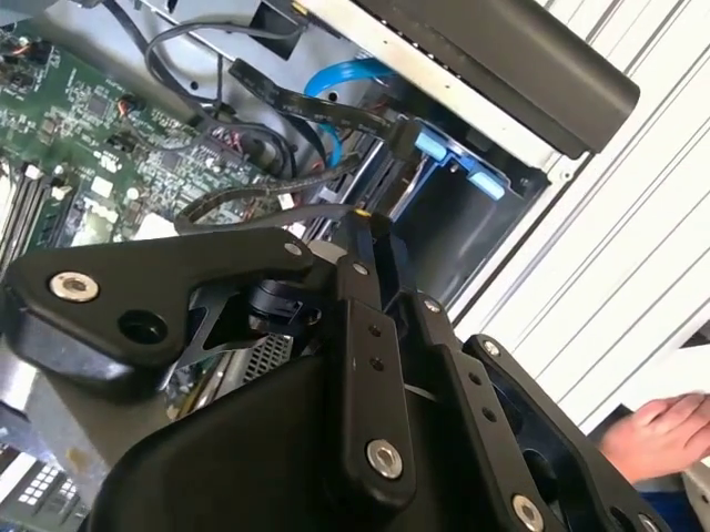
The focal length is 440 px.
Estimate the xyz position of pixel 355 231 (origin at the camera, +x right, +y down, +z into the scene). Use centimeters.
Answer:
(0.1, -1.1, 14.7)

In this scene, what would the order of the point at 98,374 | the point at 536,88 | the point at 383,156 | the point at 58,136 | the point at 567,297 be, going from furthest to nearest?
the point at 567,297 > the point at 58,136 > the point at 383,156 > the point at 536,88 > the point at 98,374

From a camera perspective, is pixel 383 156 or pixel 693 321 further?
pixel 693 321

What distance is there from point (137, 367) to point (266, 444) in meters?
0.02

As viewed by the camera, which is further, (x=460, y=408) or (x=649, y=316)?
(x=649, y=316)

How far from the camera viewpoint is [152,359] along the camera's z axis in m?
0.07

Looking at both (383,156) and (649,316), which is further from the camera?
(649,316)

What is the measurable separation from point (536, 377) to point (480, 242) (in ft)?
0.85

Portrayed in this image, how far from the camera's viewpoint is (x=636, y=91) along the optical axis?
0.17 metres

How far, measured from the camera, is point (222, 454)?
6.3cm

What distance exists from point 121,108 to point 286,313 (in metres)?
0.26

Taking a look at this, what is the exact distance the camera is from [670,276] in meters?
0.38

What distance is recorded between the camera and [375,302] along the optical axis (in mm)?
113

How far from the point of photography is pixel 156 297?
7.6 cm

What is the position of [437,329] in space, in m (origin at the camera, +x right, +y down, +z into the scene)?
(0.022, 0.017, 0.114)

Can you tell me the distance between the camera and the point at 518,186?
0.635 feet

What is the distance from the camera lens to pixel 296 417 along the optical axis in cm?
7.5

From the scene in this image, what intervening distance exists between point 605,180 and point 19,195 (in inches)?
17.59

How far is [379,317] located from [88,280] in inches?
2.28

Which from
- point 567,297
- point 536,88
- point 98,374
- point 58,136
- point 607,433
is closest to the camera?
point 98,374

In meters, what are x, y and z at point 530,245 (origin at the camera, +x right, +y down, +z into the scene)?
(0.149, -0.015, 0.367)

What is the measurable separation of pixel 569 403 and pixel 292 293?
0.41 meters

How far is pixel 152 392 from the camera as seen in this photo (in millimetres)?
70
